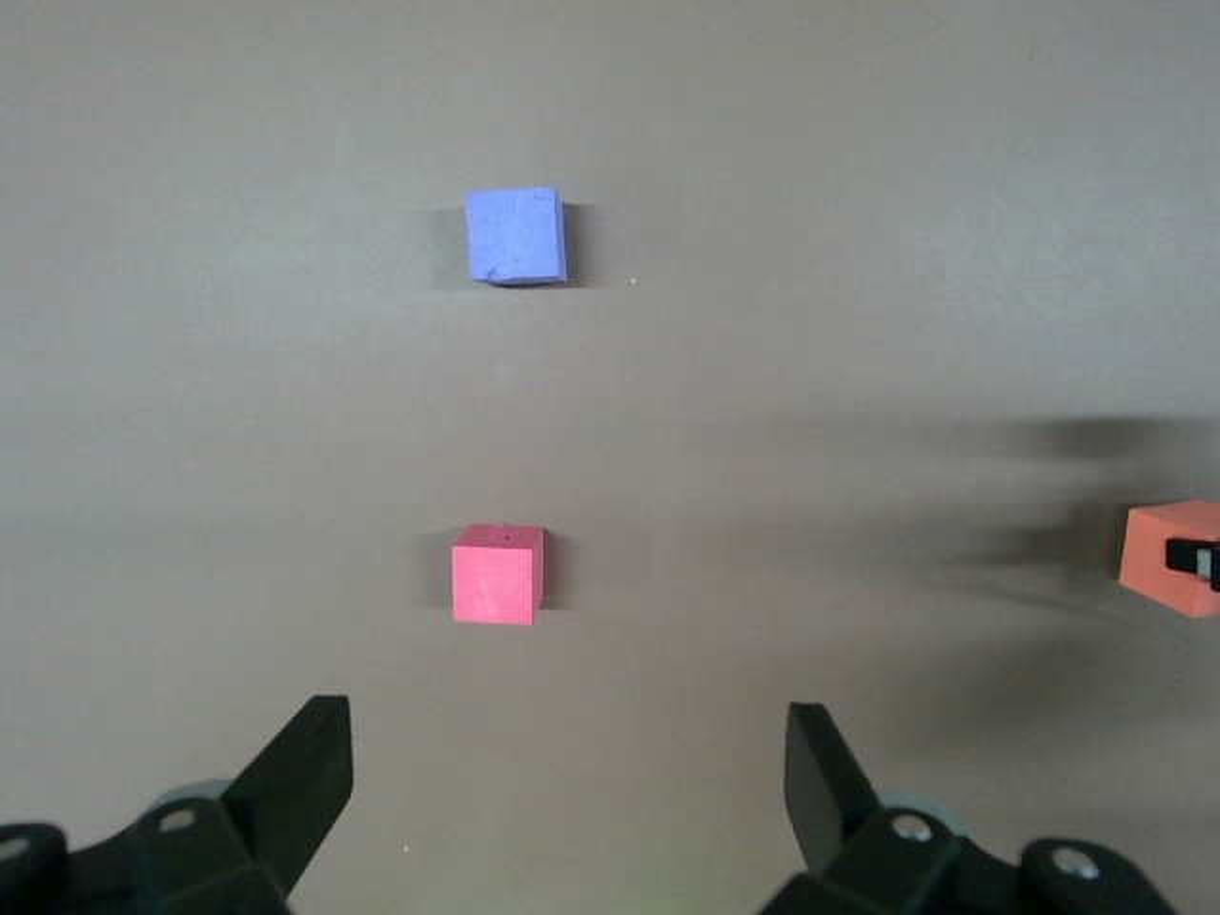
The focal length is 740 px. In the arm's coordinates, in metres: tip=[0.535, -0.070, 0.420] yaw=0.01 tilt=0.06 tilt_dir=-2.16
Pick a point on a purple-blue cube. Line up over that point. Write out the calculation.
Purple-blue cube: pixel (517, 233)
Spot straight below the gripper: (623, 468)
Gap right in the image ~ -0.066 m
Gap up in the image ~ 0.171 m
Image right, in the arm's axes = (cos(yaw), sin(yaw)) = (cos(0.01), sin(0.01)) = (1.000, 0.010)
Image up, in the arm's axes = (-sin(yaw), cos(yaw)) = (-0.010, 1.000)
Move = gap right * image right + gap up * image up = -0.066 * (1.000, 0.010) + 0.171 * (-0.010, 1.000) = (-0.068, 0.170) m
Goal = tip + move = (0.535, -0.070) + (-0.068, 0.170) = (0.467, 0.100) m
Length of the move = sqrt((-0.068)**2 + 0.170**2) = 0.183 m
Lined up to begin with (within 0.02 m)? 0.183 >= 0.02, so no
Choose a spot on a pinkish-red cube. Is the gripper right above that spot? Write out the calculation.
Pinkish-red cube: pixel (498, 574)
Spot straight below the gripper: (623, 468)
Gap right in the image ~ -0.092 m
Gap up in the image ~ -0.070 m
Image right, in the arm's axes = (cos(yaw), sin(yaw)) = (cos(0.01), sin(0.01)) = (1.000, 0.010)
Image up, in the arm's axes = (-sin(yaw), cos(yaw)) = (-0.010, 1.000)
Move = gap right * image right + gap up * image up = -0.092 * (1.000, 0.010) + (-0.070) * (-0.010, 1.000) = (-0.091, -0.071) m
Goal = tip + move = (0.535, -0.070) + (-0.091, -0.071) = (0.444, -0.141) m
Length of the move = sqrt((-0.091)**2 + (-0.071)**2) = 0.115 m
Lined up (within 0.02 m)? 0.115 >= 0.02, so no
